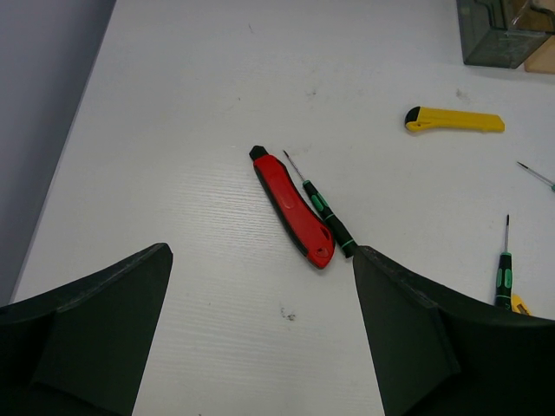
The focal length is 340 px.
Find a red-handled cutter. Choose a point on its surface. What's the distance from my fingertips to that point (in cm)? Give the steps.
Where the fingertips would meet: at (261, 252), depth: about 14.9 cm
Red-handled cutter: at (293, 208), depth: about 35.2 cm
Forward = object depth - fingertip depth = 35.2 - 14.9 = 20.3 cm
Right of the fingertips: about 2.6 cm
Down from the fingertips: about -2.3 cm
Total distance = sqrt(forward^2 + right^2 + down^2) = sqrt(20.3^2 + 2.6^2 + (-2.3)^2) = 20.6 cm
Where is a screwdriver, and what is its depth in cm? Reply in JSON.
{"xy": [325, 213], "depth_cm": 35.9}
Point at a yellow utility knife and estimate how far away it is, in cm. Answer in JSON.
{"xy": [455, 120], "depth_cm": 40.7}
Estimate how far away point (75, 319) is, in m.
0.080
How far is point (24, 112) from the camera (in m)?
0.393
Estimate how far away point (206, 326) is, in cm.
33.9
